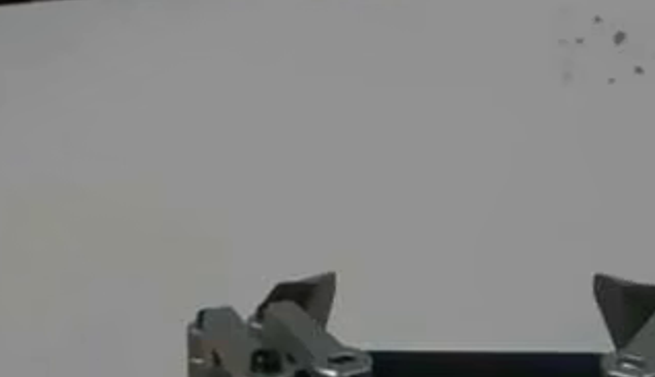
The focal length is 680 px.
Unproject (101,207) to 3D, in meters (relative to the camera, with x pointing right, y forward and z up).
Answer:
(-0.150, 0.490, -0.011)

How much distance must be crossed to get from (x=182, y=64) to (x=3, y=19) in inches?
11.18

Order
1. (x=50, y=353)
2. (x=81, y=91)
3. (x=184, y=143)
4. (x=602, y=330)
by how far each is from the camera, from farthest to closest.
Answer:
(x=81, y=91)
(x=184, y=143)
(x=50, y=353)
(x=602, y=330)

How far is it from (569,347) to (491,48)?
0.260 m

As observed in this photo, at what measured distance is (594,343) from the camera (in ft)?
1.029

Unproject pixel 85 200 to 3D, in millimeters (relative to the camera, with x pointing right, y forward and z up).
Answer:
(-163, 499, -7)

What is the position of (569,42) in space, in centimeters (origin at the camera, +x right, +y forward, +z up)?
(18.1, 48.1, 10.9)

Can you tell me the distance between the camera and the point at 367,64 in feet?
1.733

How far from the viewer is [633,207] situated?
0.360 m

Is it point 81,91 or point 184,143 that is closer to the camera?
point 184,143

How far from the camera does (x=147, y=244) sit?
450 millimetres

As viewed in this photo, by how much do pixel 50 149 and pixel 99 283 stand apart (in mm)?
168

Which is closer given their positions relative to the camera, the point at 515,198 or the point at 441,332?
the point at 441,332

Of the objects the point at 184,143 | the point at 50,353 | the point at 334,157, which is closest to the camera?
the point at 50,353

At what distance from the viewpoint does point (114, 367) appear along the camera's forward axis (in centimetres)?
38.7

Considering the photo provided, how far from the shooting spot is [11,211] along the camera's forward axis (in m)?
0.514

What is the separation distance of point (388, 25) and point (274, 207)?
208 mm

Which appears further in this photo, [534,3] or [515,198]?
[534,3]

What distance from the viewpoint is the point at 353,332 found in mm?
358

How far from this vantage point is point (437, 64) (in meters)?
0.504

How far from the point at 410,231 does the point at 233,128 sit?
0.594 feet

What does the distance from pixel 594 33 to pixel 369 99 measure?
0.176 metres

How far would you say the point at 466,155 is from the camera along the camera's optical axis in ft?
1.398
